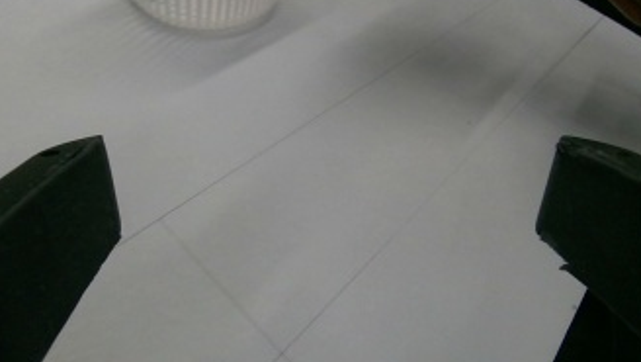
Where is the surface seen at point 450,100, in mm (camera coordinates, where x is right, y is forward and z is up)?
(104, 348, 64)

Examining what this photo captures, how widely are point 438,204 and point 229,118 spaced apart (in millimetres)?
147

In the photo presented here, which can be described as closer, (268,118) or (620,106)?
(268,118)

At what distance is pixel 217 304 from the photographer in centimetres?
20.2

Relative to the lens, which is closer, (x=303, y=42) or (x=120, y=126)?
(x=120, y=126)

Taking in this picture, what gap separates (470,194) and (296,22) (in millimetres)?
193

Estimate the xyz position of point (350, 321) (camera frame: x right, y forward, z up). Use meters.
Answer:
(0.015, 0.217, -0.072)

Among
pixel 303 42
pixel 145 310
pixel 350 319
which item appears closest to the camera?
pixel 145 310

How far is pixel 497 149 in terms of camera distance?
12.97 inches

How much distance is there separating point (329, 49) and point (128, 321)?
24.7cm

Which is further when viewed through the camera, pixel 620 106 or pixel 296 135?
pixel 620 106

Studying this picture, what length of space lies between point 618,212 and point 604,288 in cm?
1.4

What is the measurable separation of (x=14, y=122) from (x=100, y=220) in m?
0.198

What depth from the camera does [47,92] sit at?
24.3cm

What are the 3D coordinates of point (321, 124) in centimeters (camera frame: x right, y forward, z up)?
(0.0, 29.2, 3.9)

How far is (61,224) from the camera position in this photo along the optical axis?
69 millimetres

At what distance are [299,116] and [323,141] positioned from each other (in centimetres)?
2.5

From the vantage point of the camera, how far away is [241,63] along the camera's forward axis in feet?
0.998

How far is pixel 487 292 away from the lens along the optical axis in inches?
9.90

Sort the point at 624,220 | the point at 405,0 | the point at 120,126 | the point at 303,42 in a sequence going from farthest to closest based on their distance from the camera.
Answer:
the point at 405,0 → the point at 303,42 → the point at 120,126 → the point at 624,220

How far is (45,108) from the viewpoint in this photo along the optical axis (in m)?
0.237

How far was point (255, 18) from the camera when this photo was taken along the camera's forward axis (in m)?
0.327

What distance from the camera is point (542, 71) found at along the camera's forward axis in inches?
16.36
